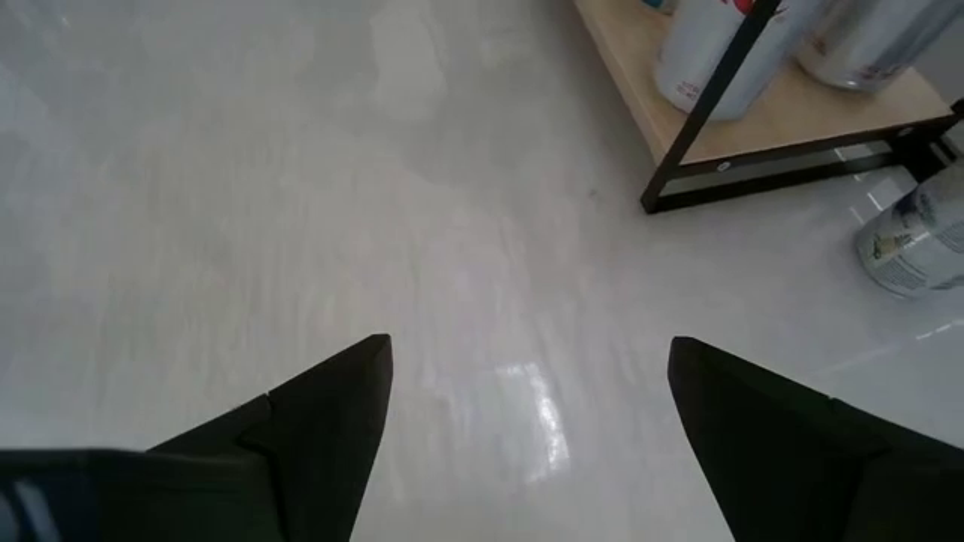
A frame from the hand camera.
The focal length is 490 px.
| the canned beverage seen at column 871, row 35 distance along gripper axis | 20.3 centimetres |
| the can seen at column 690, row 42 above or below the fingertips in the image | above |
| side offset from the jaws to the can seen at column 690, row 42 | right: 9.7 centimetres |
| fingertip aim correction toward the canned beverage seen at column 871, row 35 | right: 20.3 centimetres; up: 8.5 centimetres |
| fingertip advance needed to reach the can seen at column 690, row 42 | 18.8 centimetres |
